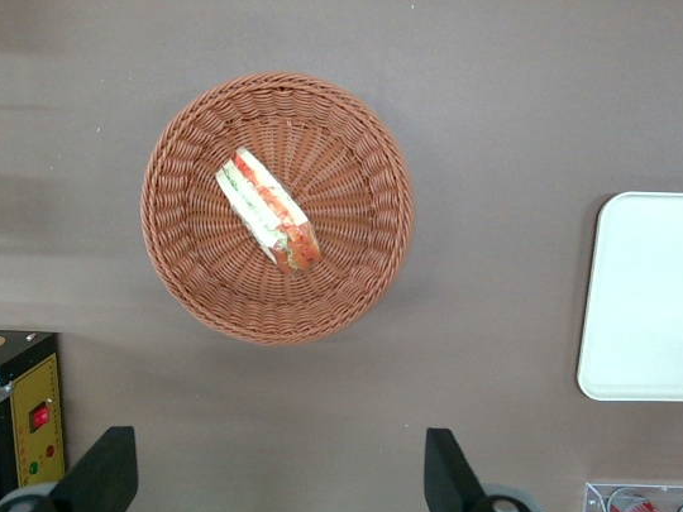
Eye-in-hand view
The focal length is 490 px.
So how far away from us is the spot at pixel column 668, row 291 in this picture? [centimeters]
62.1 centimeters
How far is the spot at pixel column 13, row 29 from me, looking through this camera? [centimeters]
53.5 centimeters
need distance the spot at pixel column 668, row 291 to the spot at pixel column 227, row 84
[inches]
22.8 inches
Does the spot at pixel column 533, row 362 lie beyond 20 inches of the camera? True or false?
true
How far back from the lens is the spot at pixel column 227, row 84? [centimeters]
50.4 centimeters
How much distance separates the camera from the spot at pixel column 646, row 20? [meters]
0.573 meters
